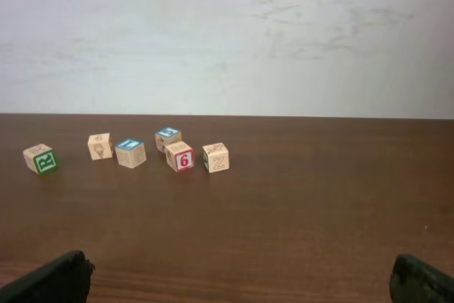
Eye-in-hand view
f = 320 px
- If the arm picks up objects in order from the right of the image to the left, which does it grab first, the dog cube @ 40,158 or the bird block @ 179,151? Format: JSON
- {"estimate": "the bird block"}
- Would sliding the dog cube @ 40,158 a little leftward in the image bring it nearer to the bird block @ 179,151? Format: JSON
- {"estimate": "no"}
